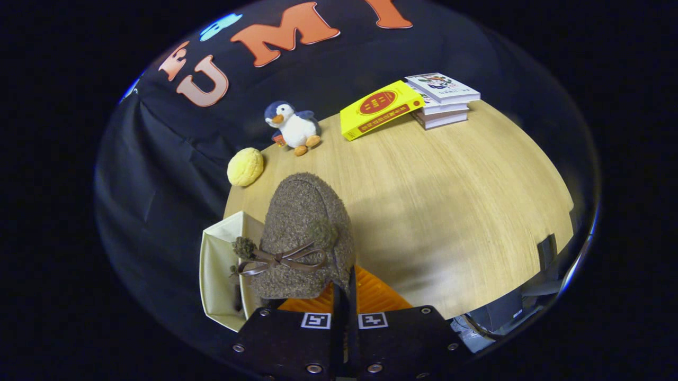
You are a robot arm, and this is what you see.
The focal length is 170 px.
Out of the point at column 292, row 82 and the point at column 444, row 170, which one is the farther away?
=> The point at column 292, row 82
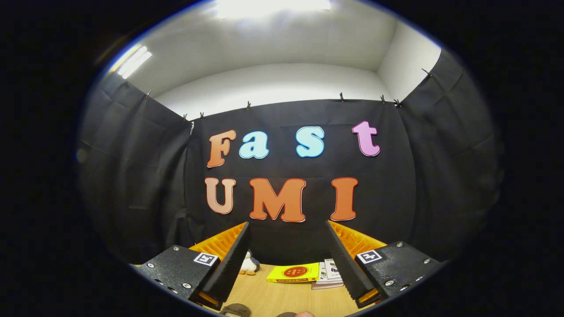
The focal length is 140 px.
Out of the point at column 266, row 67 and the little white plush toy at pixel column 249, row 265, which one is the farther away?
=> The point at column 266, row 67
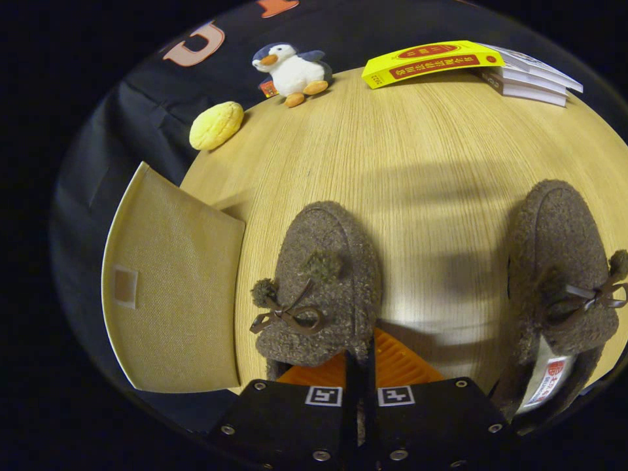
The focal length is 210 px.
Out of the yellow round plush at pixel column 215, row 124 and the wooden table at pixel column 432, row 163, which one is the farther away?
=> The yellow round plush
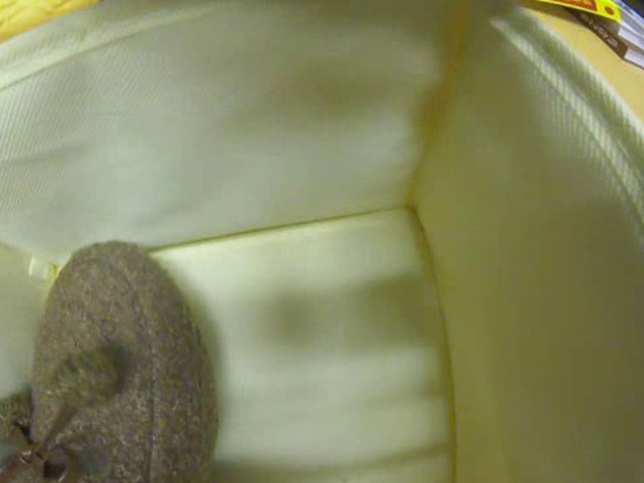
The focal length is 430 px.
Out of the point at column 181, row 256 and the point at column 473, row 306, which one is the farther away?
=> The point at column 181, row 256
